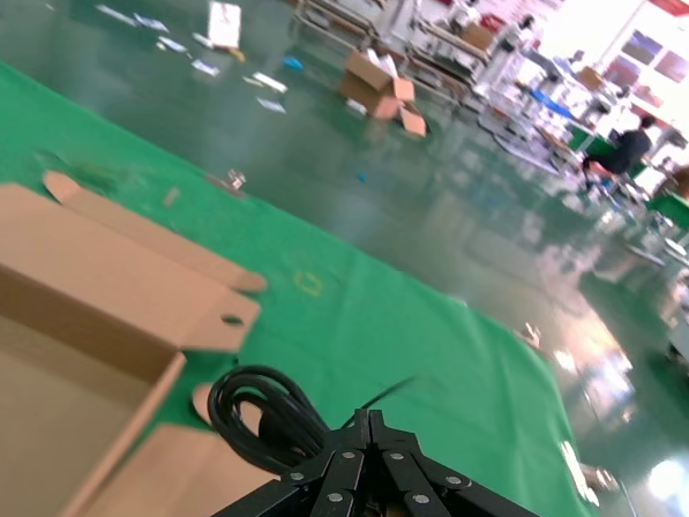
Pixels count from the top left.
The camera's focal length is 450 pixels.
Say the depth of the spot at pixel [560, 8]. Report lengths in feet.

20.3 feet

Say the depth of the spot at pixel [404, 62]. Report lengths in feet.

20.7 feet

Say the depth of the spot at pixel [651, 486]. Report lengths in feet.

7.0 feet

Say the depth of the spot at pixel [571, 38]. Report lengths in feet.

20.6 feet

Say the depth of the spot at pixel [537, 24]. Report lengths in feet.

20.8 feet

Say the depth of the spot at pixel [469, 192]. Report lengths in feet.

14.2 feet

depth of the spot at pixel [451, 81]
Report lengths in feet.

21.5 feet

How far is it from the spot at pixel [404, 62] over to the spot at pixel [469, 192], in feet?

9.5 feet

